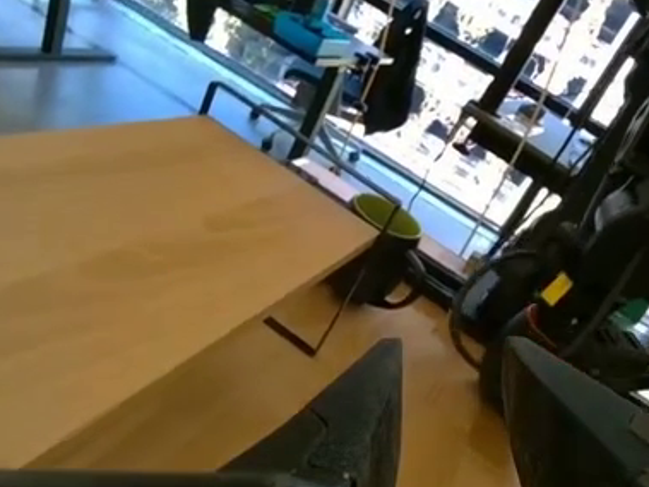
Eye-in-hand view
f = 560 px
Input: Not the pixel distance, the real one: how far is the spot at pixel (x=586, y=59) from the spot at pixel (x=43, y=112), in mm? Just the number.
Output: 2511
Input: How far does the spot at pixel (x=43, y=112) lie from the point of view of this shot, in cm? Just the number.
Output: 237.6
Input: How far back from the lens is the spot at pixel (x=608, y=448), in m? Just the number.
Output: 0.059
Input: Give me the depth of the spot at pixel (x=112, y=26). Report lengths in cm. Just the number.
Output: 348.0
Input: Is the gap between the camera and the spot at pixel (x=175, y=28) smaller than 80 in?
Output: no
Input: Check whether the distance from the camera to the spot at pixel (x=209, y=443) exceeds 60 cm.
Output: no
